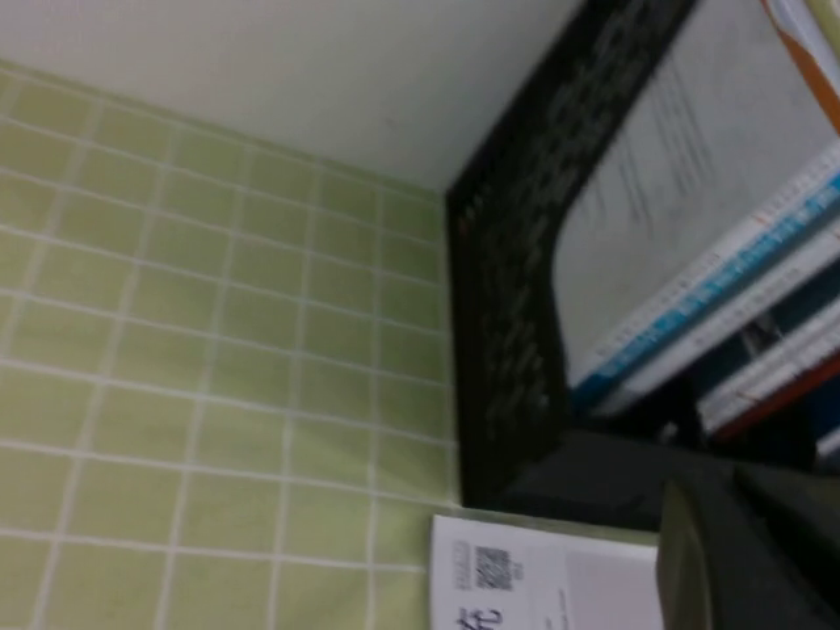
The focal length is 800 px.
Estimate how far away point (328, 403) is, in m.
0.452
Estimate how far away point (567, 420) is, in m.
0.381
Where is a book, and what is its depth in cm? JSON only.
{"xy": [710, 184], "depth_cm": 33.9}
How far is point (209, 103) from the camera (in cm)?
54.2
